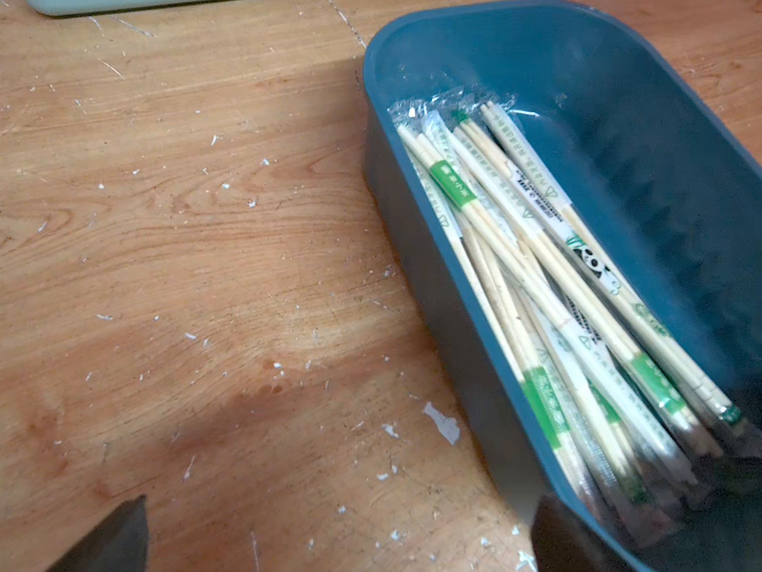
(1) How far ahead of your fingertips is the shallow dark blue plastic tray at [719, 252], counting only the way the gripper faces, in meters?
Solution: 0.131 meters
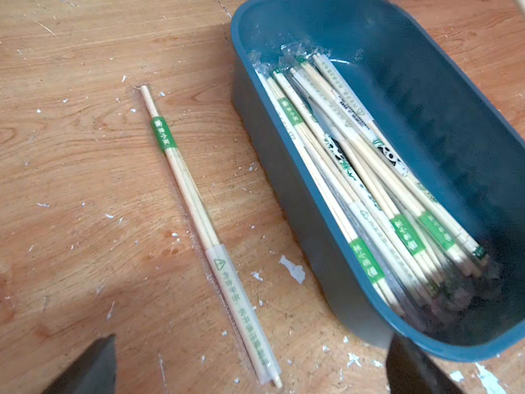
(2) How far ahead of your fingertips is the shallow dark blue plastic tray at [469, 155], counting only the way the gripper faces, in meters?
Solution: 0.169 meters
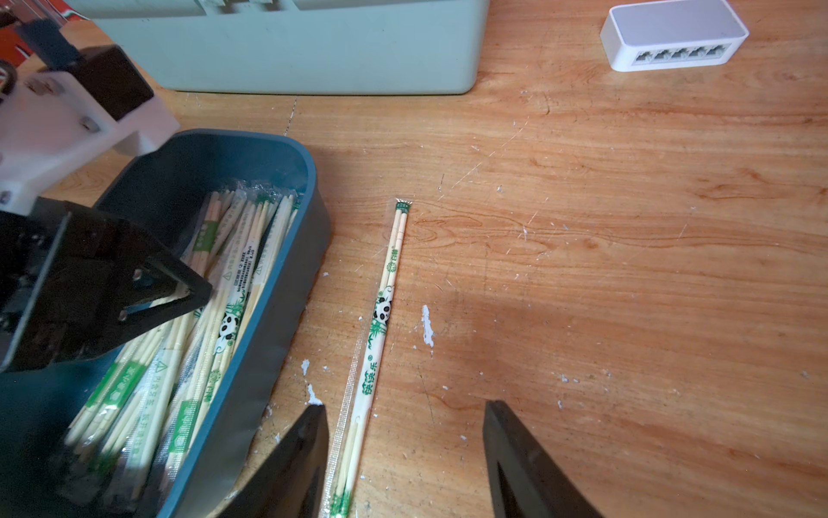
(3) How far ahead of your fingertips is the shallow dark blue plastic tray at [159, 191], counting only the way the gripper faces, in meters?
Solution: 0.179 meters
